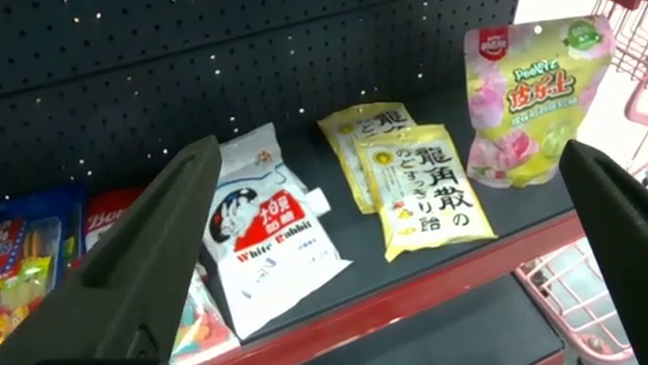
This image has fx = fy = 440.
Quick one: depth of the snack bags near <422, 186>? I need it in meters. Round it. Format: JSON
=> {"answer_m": 0.53}
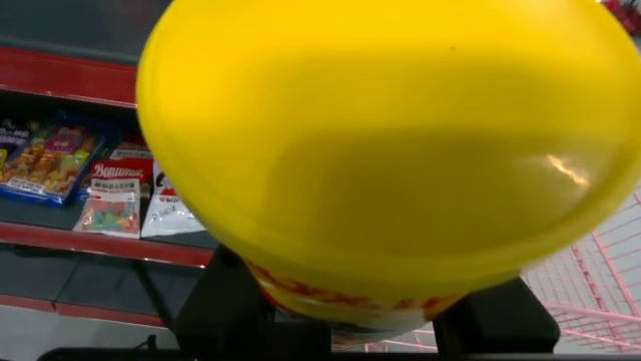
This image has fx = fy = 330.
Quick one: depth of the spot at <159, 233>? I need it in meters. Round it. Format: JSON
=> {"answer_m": 0.65}
